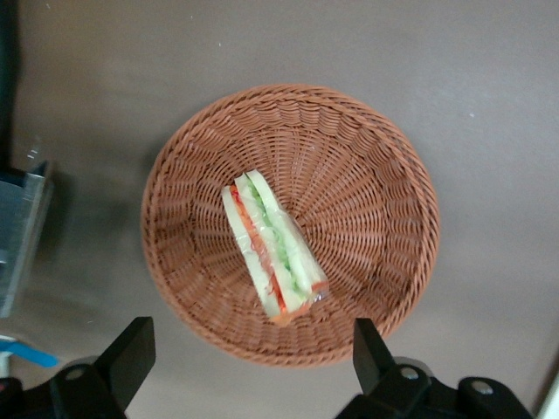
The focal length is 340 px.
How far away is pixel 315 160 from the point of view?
351mm

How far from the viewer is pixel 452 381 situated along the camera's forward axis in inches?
16.60

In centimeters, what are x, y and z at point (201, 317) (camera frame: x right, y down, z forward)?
(-8.9, 11.4, 37.3)

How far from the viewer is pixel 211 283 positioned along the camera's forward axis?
0.397 meters

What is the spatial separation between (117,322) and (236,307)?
0.167 m

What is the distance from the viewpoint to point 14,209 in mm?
328

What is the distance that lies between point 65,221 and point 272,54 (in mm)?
312

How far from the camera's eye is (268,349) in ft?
1.232

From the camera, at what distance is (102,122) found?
37.3cm

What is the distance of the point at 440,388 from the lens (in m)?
0.104

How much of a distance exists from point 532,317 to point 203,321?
378 mm

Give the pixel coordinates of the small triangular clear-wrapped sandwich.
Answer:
[274,250]

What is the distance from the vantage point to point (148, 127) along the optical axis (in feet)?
1.218

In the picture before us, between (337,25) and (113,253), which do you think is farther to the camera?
(113,253)

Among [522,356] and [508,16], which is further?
[522,356]

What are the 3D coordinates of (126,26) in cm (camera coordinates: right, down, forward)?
(-16.1, -19.3, 34.7)

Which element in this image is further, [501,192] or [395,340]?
[395,340]

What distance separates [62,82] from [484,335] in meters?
0.562
